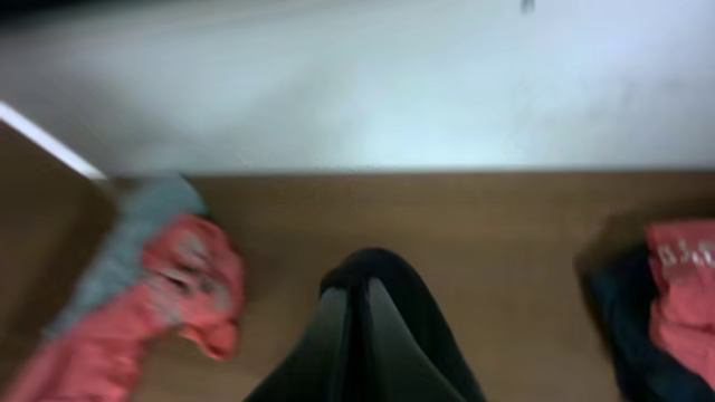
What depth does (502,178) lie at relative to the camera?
2.261 ft

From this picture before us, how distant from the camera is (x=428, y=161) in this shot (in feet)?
2.361

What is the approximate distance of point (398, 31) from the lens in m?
0.490

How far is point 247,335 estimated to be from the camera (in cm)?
64.5

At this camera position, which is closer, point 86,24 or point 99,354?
point 86,24

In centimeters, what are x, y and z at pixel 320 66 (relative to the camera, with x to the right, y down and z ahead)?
(-5.3, -20.7, 56.2)

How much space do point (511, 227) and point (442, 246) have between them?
122mm

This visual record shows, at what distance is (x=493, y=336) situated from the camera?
54.7cm

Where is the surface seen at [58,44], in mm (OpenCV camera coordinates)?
(-507, -268, 616)

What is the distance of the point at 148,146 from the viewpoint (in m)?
0.838

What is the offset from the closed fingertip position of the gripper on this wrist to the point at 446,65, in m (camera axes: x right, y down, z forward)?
(0.133, -0.229, 0.427)

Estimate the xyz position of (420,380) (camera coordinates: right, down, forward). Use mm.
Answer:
(9, 25, 50)

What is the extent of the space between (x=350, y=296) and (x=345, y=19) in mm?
489

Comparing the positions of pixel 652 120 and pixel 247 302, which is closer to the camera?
pixel 652 120

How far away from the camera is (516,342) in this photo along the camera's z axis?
1.755 feet

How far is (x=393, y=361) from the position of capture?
0.055 metres

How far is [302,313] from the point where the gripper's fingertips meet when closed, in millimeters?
580

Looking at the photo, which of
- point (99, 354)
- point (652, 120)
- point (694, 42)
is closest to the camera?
point (694, 42)

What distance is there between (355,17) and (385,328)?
1.631 feet

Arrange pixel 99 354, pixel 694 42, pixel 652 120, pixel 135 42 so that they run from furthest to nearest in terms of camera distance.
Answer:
pixel 99 354 > pixel 135 42 > pixel 652 120 > pixel 694 42

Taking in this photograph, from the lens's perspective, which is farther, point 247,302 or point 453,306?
point 247,302

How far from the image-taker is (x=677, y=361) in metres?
0.426

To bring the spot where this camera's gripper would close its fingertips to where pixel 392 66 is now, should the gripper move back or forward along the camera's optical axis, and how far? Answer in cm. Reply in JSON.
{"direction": "forward", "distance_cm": 44.4}

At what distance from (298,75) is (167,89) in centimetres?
26.8

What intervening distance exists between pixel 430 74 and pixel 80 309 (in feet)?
2.625

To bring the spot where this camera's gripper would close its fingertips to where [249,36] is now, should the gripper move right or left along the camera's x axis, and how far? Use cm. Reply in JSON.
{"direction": "left", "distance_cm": 15.6}

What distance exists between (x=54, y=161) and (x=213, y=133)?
476 millimetres
